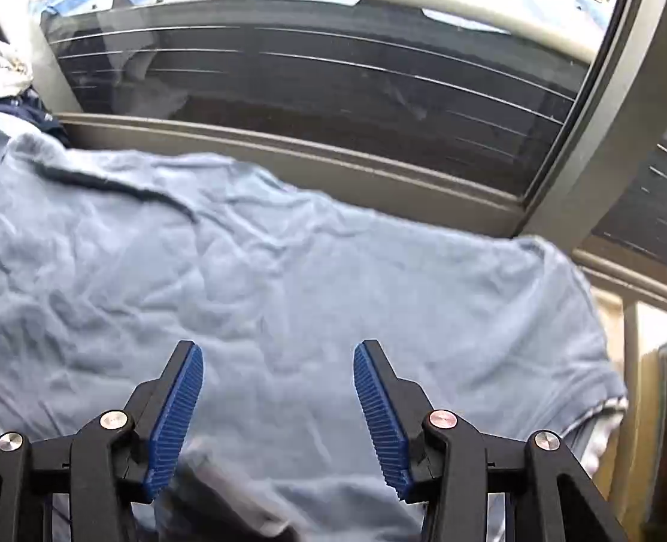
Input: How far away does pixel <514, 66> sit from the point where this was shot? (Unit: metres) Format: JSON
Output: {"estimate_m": 0.343}
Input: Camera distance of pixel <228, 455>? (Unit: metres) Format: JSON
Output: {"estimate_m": 0.144}
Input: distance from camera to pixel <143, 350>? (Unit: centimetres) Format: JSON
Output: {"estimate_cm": 16.4}
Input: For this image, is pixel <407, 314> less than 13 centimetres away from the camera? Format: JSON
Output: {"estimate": false}
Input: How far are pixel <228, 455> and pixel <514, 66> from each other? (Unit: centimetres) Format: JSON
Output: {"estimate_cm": 45.3}
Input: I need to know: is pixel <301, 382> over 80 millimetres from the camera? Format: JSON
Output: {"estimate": true}
